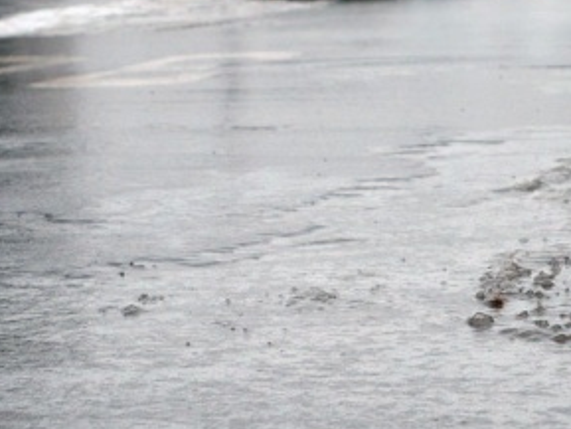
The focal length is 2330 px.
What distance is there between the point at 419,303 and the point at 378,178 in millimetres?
2773

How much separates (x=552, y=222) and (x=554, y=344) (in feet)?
6.57

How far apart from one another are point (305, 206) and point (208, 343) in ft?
8.13

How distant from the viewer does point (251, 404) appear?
15.6 feet

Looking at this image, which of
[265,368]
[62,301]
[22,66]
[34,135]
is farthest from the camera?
[22,66]

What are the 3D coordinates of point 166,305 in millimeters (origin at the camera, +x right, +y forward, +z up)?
(-303, 5972, -232)

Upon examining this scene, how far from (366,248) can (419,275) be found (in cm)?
57

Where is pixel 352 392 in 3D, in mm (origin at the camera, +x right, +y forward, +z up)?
(140, 4851, -371)

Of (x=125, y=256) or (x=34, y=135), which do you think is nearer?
(x=125, y=256)

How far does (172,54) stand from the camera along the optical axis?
55.0 ft

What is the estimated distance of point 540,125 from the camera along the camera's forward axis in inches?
418

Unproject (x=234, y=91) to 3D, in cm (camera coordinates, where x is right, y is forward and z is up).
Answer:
(-29, 1310, 69)

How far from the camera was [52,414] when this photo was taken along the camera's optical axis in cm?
471

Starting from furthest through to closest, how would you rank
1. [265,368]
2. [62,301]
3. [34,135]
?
[34,135], [62,301], [265,368]

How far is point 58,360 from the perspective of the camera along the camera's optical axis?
5.28 meters

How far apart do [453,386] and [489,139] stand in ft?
17.1

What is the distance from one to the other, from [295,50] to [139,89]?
14.3 feet

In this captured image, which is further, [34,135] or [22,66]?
[22,66]

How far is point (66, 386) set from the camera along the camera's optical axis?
4.98 meters

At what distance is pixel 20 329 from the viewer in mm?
5683

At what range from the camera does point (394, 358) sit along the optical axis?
5207mm

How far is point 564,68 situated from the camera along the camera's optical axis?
48.7 ft
